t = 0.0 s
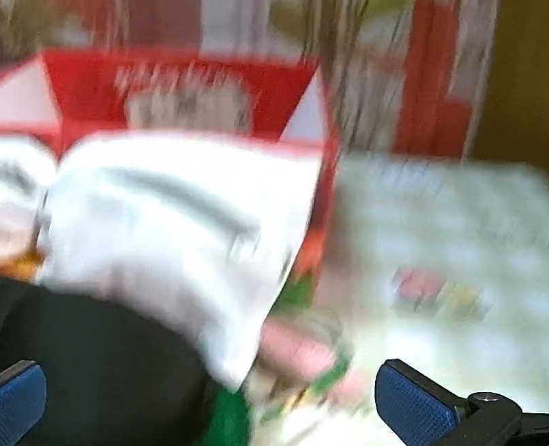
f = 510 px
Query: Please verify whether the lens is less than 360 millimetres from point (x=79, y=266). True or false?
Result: True.
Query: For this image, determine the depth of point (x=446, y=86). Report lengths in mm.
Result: In camera coordinates, point (x=446, y=86) has a depth of 647 millimetres.
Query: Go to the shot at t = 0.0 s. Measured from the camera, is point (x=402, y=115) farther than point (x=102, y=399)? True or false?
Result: True.
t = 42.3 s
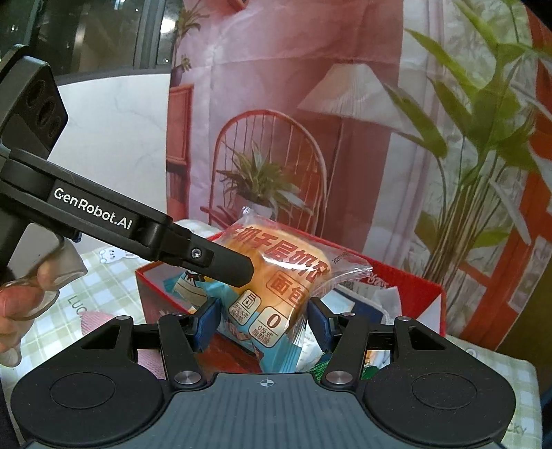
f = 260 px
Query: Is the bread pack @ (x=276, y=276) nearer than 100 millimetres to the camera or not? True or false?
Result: False.
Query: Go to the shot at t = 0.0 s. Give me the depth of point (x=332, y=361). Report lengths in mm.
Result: The photo places point (x=332, y=361) at a depth of 292 millimetres.
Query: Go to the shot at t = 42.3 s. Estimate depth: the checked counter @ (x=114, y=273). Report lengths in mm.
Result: The checked counter @ (x=114, y=273) is at a depth of 437 millimetres.
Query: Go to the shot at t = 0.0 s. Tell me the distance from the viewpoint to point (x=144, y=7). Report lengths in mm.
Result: By my estimate, point (x=144, y=7) is 660 millimetres from the camera.
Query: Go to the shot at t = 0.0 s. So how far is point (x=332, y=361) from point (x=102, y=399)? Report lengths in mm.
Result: A string stretched from point (x=332, y=361) to point (x=102, y=399) would measure 139 millimetres.
